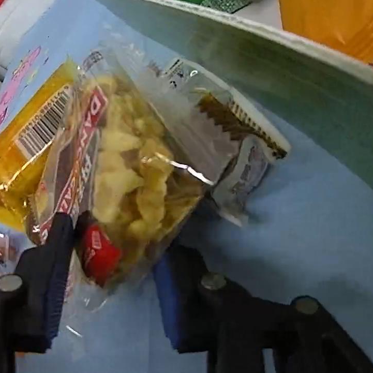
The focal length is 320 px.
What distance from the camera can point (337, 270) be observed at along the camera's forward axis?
9.6 cm

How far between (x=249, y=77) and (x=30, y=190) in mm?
152

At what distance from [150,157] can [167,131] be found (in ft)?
0.038

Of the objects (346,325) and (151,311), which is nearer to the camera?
(346,325)

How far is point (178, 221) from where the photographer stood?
0.340ft

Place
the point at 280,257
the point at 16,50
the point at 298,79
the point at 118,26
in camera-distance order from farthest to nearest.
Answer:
the point at 16,50 → the point at 118,26 → the point at 280,257 → the point at 298,79

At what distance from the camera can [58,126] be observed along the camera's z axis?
0.575 feet

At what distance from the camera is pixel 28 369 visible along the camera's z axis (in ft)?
0.560

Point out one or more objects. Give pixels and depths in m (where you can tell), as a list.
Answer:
- clear galette packet [124, 169]
- barcoded yellow packet [25, 138]: 0.177 m
- green box [331, 138]

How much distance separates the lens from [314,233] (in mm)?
106

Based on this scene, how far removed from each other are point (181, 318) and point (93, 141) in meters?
0.069

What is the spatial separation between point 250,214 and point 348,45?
72 mm

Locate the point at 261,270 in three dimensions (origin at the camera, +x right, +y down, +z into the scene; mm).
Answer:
(29, 31, 114)

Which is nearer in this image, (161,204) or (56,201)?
(161,204)

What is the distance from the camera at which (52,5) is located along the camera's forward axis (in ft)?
1.749

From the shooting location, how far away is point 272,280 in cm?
11.0

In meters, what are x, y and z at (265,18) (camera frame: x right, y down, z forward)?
(0.046, -0.086, 0.150)

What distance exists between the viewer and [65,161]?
0.129 m
